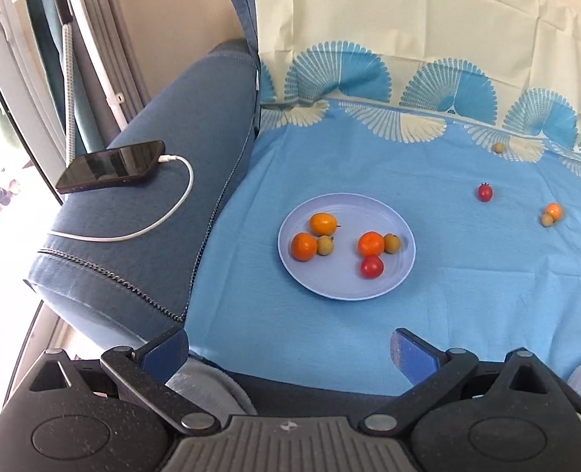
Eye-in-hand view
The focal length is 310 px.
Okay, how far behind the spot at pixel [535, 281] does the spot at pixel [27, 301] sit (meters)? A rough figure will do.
0.41 m
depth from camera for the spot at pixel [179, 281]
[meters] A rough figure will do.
0.34 m
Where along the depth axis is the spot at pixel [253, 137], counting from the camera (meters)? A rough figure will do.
0.65 m
